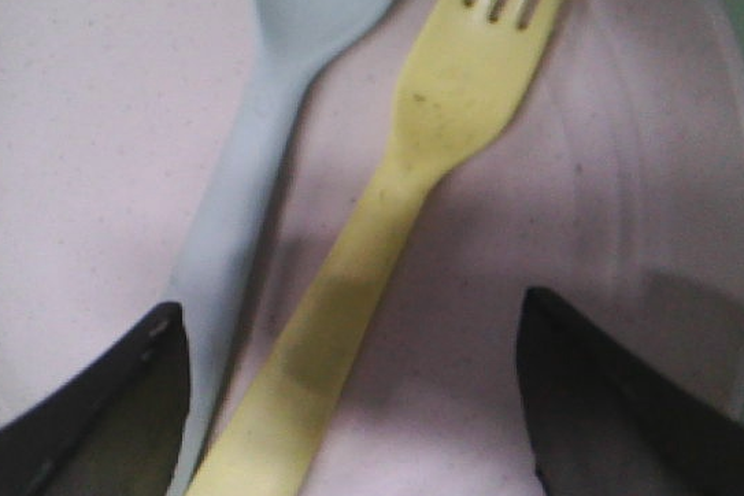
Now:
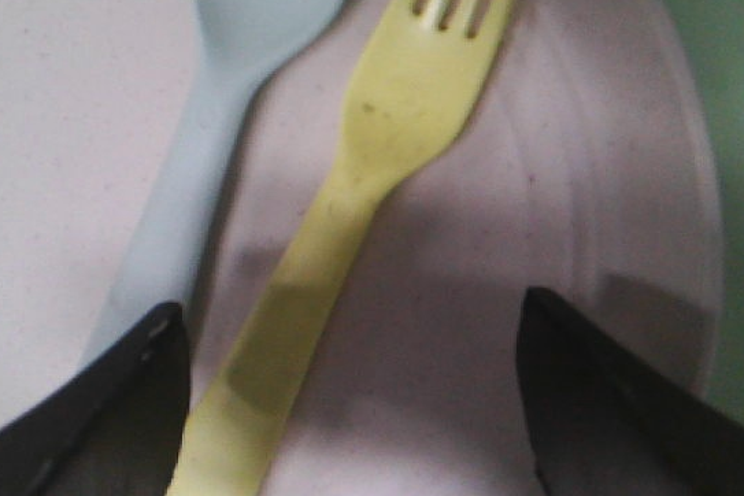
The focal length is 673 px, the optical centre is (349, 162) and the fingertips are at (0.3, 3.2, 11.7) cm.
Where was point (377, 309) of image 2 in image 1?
[425, 294]
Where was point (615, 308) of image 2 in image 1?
[659, 305]
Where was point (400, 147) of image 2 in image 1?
[450, 136]
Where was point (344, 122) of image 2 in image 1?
[396, 112]
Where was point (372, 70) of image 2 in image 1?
[423, 61]
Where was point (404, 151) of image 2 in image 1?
[454, 140]
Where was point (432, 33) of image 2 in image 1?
[483, 24]
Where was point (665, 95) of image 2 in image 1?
[717, 85]
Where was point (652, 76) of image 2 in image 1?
[705, 66]
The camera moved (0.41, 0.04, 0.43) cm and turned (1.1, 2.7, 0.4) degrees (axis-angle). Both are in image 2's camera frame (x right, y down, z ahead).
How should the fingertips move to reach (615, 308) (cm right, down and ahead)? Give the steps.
Same point in image 1: (659, 305)
Lens distortion: small
With the camera's turn undone = (659, 305) rotated by (-1.1, -2.7, -0.4) degrees = (624, 313)
Shift in x = 624 − 615 = 9 px, too small to triangulate
Depth ≈ 12.4 cm
Right of the camera = (x − centre x) × depth / focal length = (615 − 349) × 12.4 / 673 = 4.9 cm
Down from the camera = (y − centre y) × depth / focal length = (308 − 162) × 12.4 / 673 = 2.7 cm
From the fingertips = (right, down, depth) − fingertips = (4.9, 2.7, 12.4) − (0.3, 3.2, 11.7) = (4.6, -0.5, 0.7) cm
Between the fingers? maybe
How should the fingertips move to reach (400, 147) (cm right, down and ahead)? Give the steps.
Same point in image 1: (450, 136)
Lens distortion: small
With the camera's turn undone = (450, 136) rotated by (-1.1, -2.7, -0.4) degrees = (418, 148)
Shift in x = 418 − 400 = 18 px
Pixels from centre = 418 − 349 = 69 px
Depth = (focal length × move right − pixels from centre × move ahead) / shift = (673 × 0.41 − 69 × 0.43) / 18 = (275.93 − 29.67) / 18 = 246.26 / 18 = 13.7 cm
Right of the camera = (x − centre x) × depth / focal length = (400 − 349) × 13.7 / 673 = 1.0 cm
Down from the camera = (y − centre y) × depth / focal length = (147 − 162) × 13.7 / 673 = -0.3 cm
From the fingertips = (right, down, depth) − fingertips = (1.0, -0.3, 13.7) − (0.3, 3.2, 11.7) = (0.7, -3.5, 2.0) cm
Between the fingers? no
